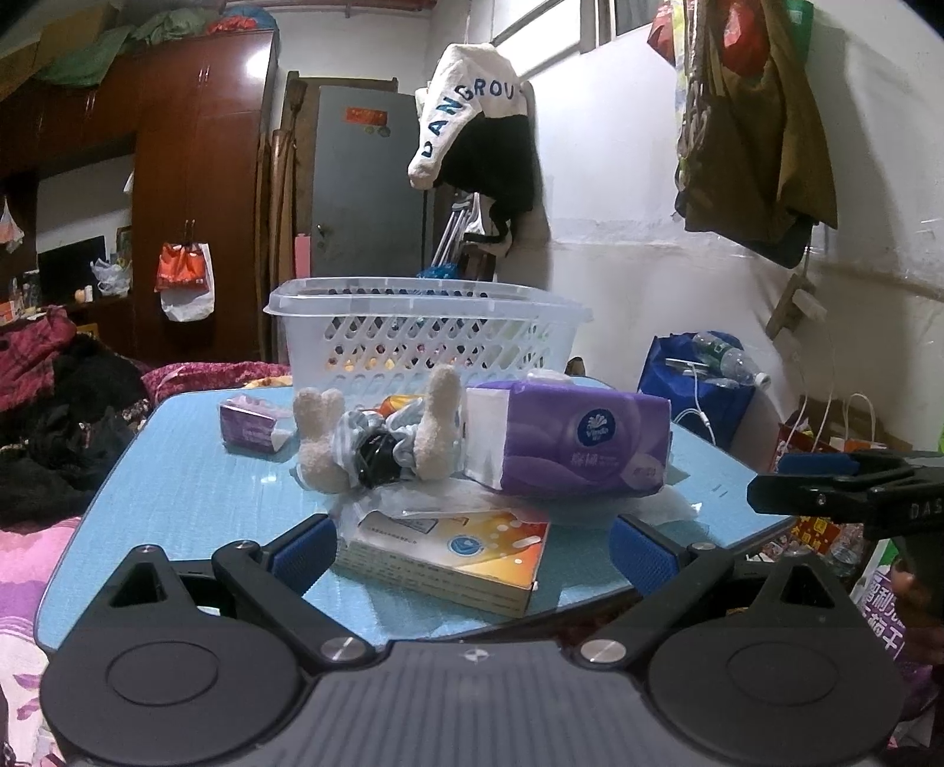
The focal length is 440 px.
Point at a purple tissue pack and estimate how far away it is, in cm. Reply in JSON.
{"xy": [536, 438], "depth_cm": 24.9}
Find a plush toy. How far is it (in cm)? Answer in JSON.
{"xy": [319, 411], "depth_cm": 24.5}
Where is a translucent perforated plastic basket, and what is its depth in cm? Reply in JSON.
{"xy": [361, 337], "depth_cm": 33.7}
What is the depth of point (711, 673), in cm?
4.7
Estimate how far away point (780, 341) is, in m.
0.683
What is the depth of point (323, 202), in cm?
239.3
